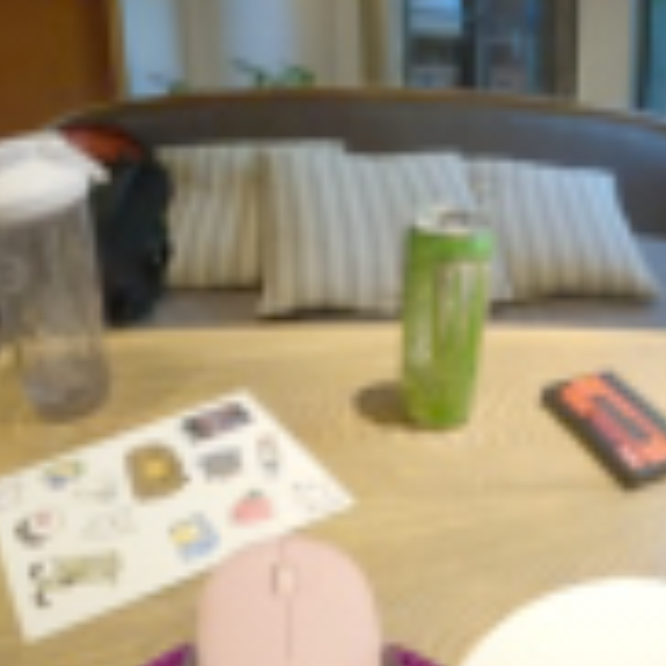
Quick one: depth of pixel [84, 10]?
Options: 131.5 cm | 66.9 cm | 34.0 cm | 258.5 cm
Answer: 258.5 cm
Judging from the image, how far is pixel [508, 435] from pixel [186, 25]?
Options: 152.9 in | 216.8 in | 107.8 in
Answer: 107.8 in
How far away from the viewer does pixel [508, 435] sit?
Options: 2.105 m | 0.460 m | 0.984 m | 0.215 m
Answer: 0.460 m
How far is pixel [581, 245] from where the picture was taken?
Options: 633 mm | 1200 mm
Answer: 1200 mm
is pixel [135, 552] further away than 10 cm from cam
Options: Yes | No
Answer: Yes
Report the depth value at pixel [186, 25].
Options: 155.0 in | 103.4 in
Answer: 103.4 in
